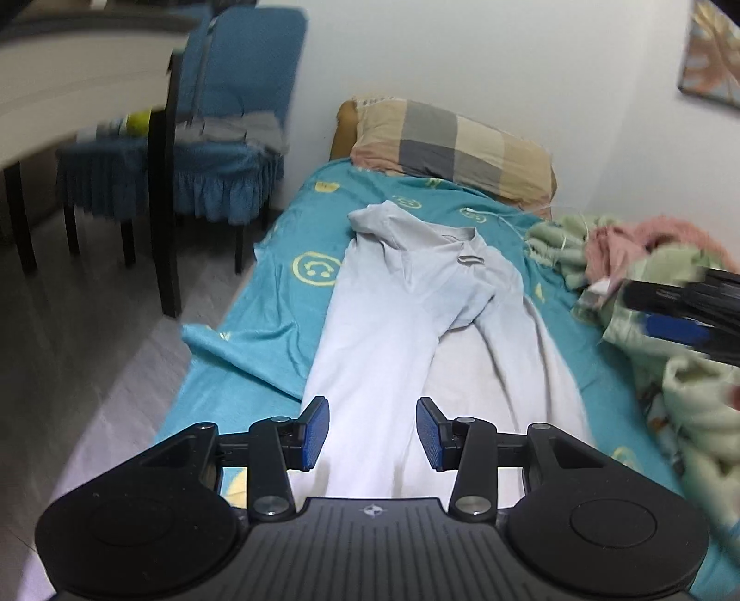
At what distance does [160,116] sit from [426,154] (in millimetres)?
711

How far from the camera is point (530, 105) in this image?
1.020 m

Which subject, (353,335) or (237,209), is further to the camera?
(237,209)

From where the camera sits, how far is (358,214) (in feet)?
1.601

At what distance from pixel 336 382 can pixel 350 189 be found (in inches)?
21.56

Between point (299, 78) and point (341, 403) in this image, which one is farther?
point (299, 78)

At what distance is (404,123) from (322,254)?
699 millimetres

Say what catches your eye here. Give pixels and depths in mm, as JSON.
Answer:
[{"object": "pale grey long-sleeved shirt", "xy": [416, 314], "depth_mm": 385}, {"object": "teal bed sheet", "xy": [287, 240], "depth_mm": 516}]

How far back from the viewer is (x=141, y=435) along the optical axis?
0.577 metres

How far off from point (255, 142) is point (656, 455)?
1133 millimetres

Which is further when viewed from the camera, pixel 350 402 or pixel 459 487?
pixel 350 402

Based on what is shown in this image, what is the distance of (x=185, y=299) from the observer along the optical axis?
915 mm

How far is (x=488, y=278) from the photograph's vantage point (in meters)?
0.483

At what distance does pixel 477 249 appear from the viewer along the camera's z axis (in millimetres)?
551

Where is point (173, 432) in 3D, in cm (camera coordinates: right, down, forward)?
(-17.0, 9.3, 24.8)

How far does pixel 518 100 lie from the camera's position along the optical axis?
1.015 m

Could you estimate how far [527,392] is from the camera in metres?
0.330

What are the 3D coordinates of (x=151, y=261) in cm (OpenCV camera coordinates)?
(-76.4, -21.2, 100.0)
